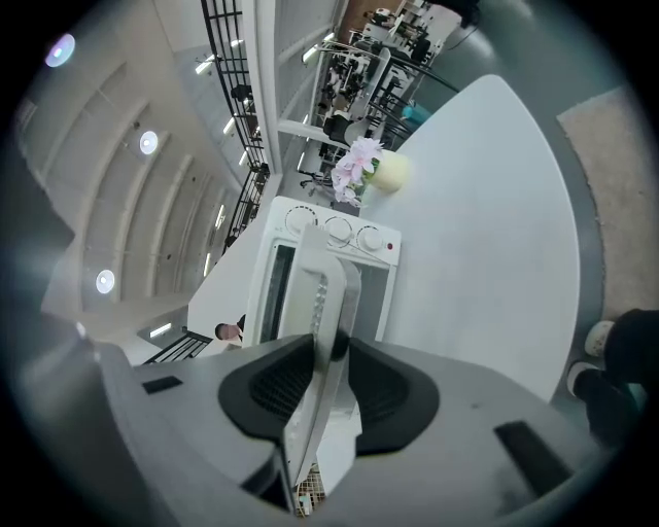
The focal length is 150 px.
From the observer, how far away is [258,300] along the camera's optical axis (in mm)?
237

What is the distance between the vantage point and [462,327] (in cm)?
15.3

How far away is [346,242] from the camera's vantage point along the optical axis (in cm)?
27.2

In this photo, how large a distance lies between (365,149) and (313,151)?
863.6cm

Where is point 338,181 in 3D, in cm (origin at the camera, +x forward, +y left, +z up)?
(35.4, -1.9, 18.8)

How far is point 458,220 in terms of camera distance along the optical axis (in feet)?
0.639

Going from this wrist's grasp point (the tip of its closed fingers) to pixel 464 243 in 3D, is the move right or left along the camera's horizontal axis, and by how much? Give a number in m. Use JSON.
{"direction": "right", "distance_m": 0.197}

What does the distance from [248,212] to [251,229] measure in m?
2.146

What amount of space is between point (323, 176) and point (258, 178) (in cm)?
294.4

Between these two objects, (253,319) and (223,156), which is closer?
(253,319)

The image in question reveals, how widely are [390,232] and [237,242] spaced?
4.454 metres

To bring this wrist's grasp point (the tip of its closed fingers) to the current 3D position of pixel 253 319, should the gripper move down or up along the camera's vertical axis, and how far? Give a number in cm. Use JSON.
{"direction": "down", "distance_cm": 4.7}

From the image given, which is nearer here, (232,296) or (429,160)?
(429,160)

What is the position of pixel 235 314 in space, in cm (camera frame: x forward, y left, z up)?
(360.3, 249.7, -145.7)

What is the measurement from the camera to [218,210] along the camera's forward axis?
6.824m

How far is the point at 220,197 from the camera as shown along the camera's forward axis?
6915 mm

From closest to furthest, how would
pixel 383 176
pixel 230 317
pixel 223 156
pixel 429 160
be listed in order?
pixel 429 160
pixel 383 176
pixel 230 317
pixel 223 156

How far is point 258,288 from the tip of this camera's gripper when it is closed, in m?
0.172

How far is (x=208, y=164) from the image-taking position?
5.043 m

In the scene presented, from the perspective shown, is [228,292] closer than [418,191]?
No

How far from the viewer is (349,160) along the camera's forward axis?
31.7 centimetres

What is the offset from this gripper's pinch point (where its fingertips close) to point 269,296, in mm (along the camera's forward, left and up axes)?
(154, 101, -14)

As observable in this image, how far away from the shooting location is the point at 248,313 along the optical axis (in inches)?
9.26

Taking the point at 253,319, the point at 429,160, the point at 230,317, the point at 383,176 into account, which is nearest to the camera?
the point at 253,319

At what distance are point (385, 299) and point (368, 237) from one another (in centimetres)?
12.7

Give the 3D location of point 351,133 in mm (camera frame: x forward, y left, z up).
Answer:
(1808, -297, 1752)

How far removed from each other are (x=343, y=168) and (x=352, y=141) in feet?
6.916
